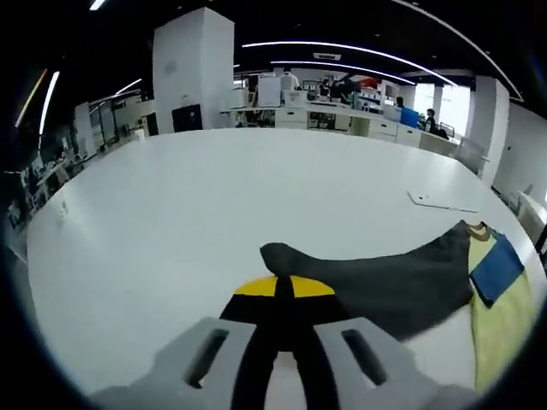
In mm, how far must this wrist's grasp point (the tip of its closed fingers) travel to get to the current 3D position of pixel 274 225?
169

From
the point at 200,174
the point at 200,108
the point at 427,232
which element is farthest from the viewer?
the point at 200,108

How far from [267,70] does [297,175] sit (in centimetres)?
598.0

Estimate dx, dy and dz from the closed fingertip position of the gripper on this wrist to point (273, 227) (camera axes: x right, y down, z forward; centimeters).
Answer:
(-1.0, -0.8, 16.5)

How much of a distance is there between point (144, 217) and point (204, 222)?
155mm

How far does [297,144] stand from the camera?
2.228ft

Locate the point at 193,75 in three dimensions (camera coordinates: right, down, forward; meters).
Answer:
(-1.162, -1.654, 1.737)

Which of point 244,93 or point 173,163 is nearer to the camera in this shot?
point 173,163

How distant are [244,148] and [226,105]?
6.140 ft

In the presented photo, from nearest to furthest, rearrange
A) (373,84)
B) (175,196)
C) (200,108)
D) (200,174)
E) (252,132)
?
1. (175,196)
2. (200,174)
3. (252,132)
4. (200,108)
5. (373,84)

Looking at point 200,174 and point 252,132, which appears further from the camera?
point 252,132

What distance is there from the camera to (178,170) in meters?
0.499

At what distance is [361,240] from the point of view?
0.261 m

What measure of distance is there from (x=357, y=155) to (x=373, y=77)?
6.445m

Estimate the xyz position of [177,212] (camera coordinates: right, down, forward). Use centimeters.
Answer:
(-21.0, 2.2, 32.0)

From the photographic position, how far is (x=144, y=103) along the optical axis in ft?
6.483

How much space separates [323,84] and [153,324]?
21.894 ft

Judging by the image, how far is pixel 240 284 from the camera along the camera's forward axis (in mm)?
200

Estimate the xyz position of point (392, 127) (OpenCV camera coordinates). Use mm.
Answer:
(1398, -927, 1827)

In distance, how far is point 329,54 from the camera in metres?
4.160

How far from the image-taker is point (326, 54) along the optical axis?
4177 millimetres

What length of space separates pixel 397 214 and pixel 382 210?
3.4cm

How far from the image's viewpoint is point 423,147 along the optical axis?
8.115 feet

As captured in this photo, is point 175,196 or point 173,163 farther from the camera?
point 173,163

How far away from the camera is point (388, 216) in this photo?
0.310 m

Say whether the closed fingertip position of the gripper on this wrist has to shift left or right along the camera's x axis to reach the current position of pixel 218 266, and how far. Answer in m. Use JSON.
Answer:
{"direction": "left", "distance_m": 0.083}

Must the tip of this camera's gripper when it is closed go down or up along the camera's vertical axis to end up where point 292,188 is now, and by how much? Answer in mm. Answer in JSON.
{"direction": "up", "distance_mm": 79}
